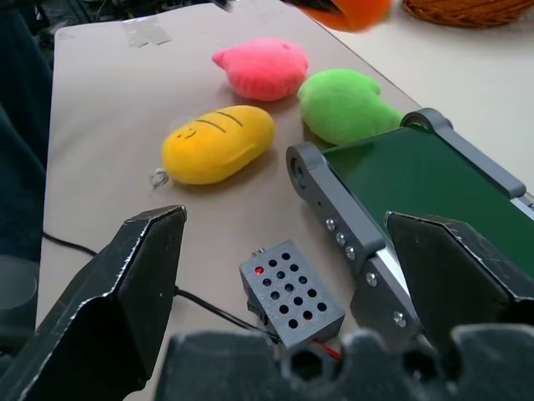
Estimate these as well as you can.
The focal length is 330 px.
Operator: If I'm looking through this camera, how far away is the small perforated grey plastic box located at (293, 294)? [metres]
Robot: 0.196 metres.
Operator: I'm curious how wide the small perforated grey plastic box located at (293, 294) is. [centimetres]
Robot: 4.3 centimetres.
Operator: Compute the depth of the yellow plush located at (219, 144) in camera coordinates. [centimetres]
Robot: 26.7 centimetres.
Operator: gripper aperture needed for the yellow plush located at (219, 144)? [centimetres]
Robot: 5.9 centimetres.
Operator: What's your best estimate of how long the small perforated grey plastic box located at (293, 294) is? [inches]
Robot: 2.4 inches.
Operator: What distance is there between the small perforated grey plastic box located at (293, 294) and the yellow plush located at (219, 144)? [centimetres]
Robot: 13.5 centimetres.
